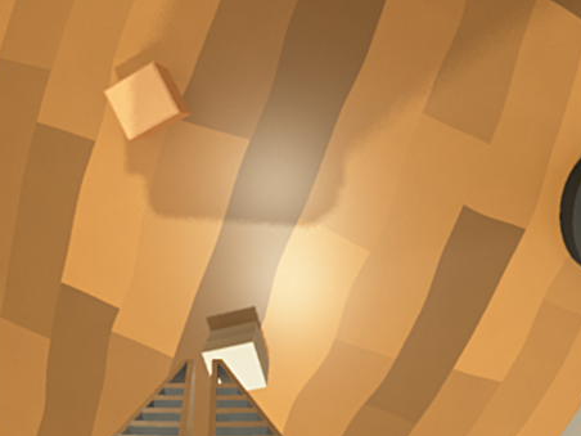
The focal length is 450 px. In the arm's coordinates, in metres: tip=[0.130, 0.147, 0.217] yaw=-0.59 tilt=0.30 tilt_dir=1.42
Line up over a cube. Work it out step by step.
Cube: pixel (239, 353)
Spot straight below the gripper: (239, 266)
Error right in the picture ≈ 0.003 m
Error up in the picture ≈ -0.044 m
Picture right, in the arm's axes = (cos(yaw), sin(yaw)) = (cos(-0.59), sin(-0.59)) = (0.831, -0.556)
Picture up, in the arm's axes = (-sin(yaw), cos(yaw)) = (0.556, 0.831)
Move = error right × picture right + error up × picture up = 0.003 × (0.831, -0.556) + (-0.044) × (0.556, 0.831) = (-0.022, -0.038) m
Target = tip + move = (0.130, 0.147) + (-0.022, -0.038) = (0.108, 0.109) m
Distance to move = √((-0.022)² + (-0.038)²) = 0.044 m
Lined up already (within 0.02 m)? 0.044 ≥ 0.02, so no
